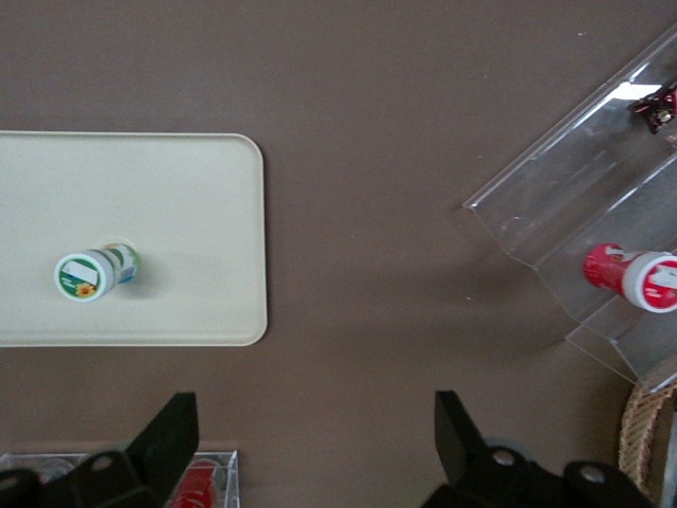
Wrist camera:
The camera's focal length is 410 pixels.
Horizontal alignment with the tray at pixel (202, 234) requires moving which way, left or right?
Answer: Left.
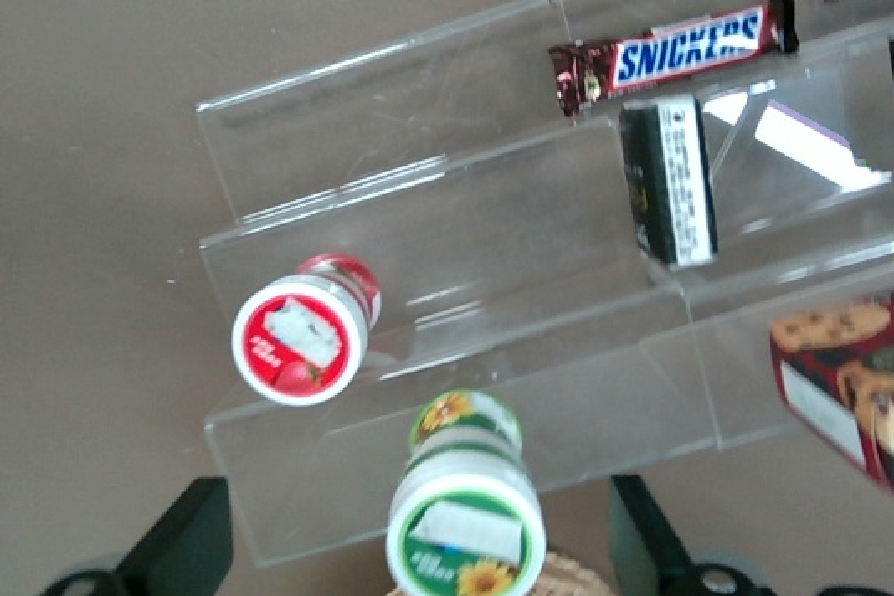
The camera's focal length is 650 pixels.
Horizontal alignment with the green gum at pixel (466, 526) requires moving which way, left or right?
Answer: Right.
